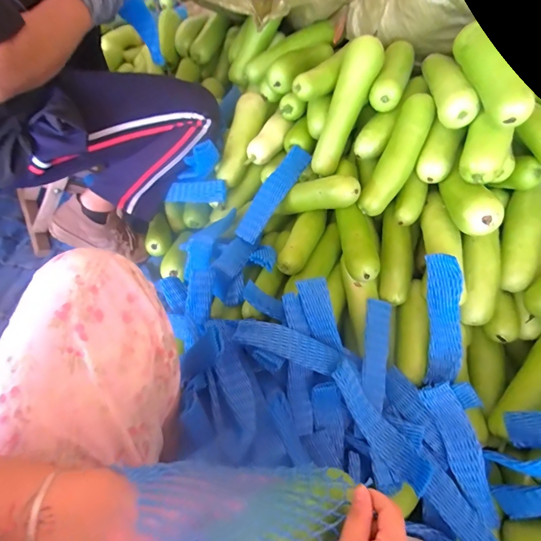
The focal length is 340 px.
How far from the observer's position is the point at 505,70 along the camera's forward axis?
52.4 cm

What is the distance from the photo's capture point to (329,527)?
1.017 ft

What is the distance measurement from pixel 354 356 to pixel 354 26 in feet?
2.376

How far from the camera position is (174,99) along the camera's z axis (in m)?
0.857

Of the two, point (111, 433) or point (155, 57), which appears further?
point (155, 57)

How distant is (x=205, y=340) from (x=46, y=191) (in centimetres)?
58.2

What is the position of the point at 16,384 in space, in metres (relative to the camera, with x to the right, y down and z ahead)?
(-0.256, 0.115, 0.342)

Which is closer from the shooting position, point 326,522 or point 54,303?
point 326,522

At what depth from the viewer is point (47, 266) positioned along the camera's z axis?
15.16 inches

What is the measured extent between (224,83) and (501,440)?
1111mm

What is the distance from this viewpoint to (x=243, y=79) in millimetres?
891

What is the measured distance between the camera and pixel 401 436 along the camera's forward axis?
0.555 m

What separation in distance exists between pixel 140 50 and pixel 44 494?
4.505ft

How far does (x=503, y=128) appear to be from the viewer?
1.644ft

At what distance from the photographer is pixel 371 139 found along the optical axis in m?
0.639

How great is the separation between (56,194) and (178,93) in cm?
38.9

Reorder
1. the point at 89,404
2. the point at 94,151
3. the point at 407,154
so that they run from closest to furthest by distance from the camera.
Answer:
the point at 89,404 < the point at 407,154 < the point at 94,151

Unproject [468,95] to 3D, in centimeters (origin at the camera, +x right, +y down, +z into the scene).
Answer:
(31.5, -27.8, 54.1)

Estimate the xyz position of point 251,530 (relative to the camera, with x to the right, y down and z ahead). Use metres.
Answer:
(-0.015, 0.208, 0.272)

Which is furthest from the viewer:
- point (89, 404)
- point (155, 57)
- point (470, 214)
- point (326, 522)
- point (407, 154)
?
point (155, 57)

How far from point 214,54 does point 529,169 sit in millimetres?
891

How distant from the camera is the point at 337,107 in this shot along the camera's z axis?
647mm

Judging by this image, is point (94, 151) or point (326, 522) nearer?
point (326, 522)
